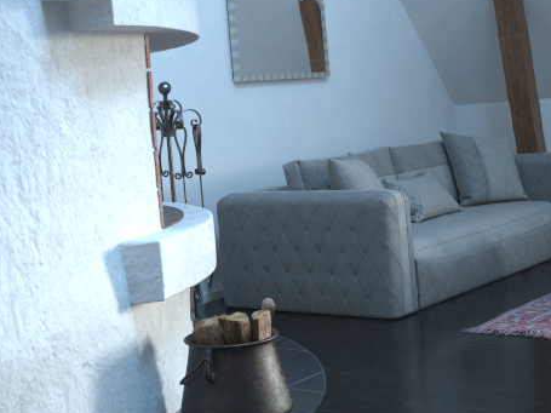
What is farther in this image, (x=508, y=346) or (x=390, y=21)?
(x=390, y=21)

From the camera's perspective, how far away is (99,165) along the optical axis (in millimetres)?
3552

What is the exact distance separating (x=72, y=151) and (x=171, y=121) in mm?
1923

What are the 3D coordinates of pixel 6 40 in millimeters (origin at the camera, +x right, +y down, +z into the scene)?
(-828, -509, 3236)

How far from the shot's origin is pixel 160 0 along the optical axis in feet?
12.0

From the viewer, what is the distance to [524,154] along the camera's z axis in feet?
23.4

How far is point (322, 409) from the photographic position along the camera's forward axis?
3.84 m

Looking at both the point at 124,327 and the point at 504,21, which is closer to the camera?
the point at 124,327

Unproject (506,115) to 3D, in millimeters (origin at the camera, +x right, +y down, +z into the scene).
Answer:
(1738, -690, 8195)

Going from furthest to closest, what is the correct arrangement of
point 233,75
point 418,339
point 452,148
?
point 452,148 > point 233,75 > point 418,339

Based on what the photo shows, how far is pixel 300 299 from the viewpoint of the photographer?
554 centimetres

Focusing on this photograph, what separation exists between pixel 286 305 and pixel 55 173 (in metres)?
2.44

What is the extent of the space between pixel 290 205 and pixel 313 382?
145cm

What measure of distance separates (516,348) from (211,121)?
2.35m

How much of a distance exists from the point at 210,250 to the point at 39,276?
957 mm

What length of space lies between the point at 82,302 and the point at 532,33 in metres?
5.03

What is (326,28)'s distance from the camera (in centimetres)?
707

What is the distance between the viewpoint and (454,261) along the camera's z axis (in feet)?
18.7

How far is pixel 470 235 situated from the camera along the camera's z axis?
5.96 meters

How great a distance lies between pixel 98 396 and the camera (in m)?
3.45

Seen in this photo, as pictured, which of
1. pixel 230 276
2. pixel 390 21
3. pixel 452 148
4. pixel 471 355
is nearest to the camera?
pixel 471 355

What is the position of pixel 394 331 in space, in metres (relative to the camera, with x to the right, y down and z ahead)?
(0.54, 0.56, 5.00)

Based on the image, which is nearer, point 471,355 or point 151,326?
point 151,326
